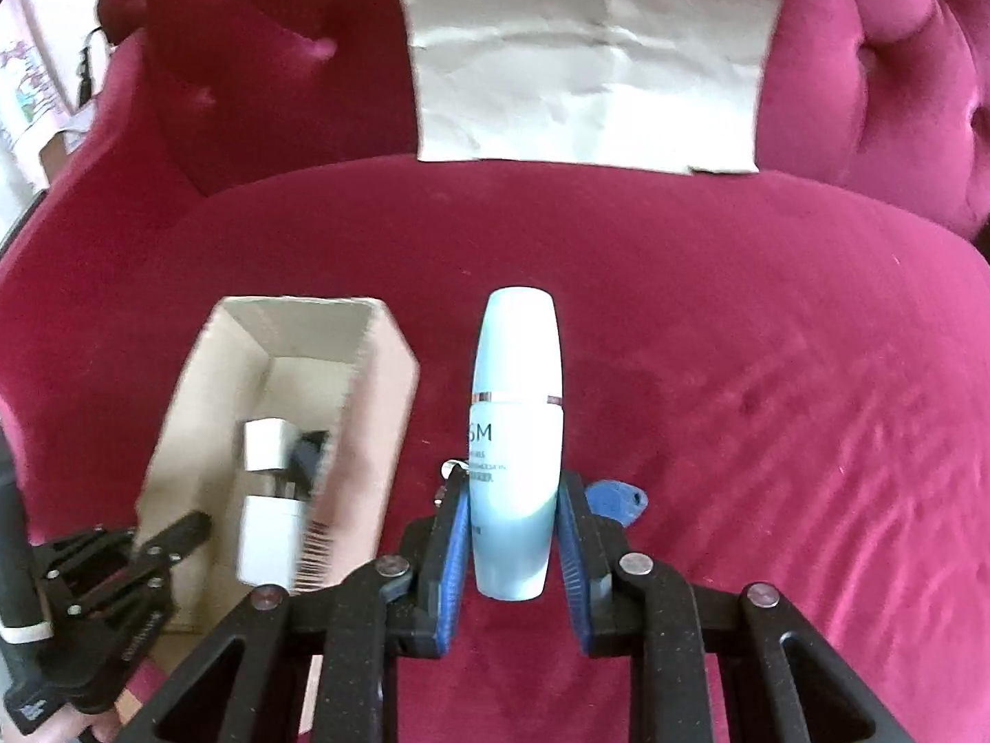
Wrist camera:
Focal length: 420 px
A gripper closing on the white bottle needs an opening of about 24 millimeters.
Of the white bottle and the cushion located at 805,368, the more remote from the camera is the cushion.
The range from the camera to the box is 252 millimeters.
